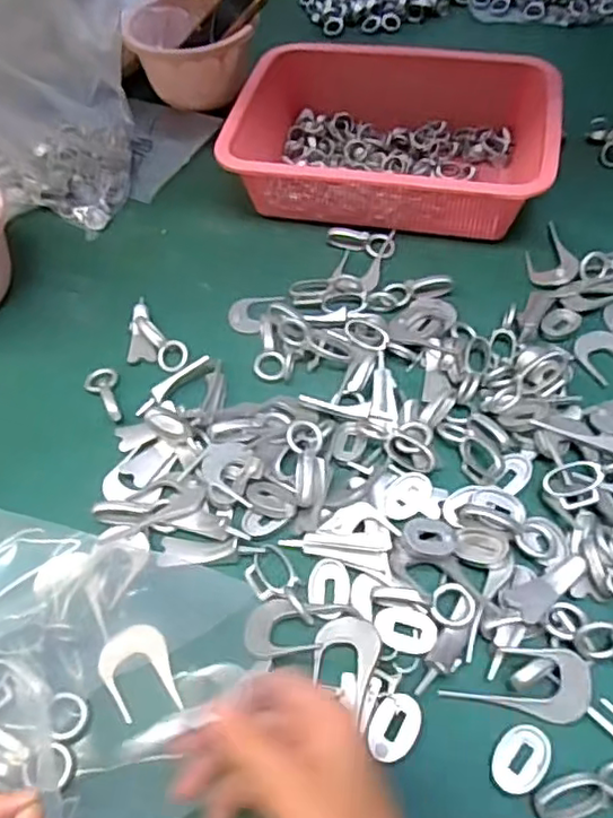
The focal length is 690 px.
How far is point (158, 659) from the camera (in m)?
0.422
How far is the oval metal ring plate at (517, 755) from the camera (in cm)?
38.0
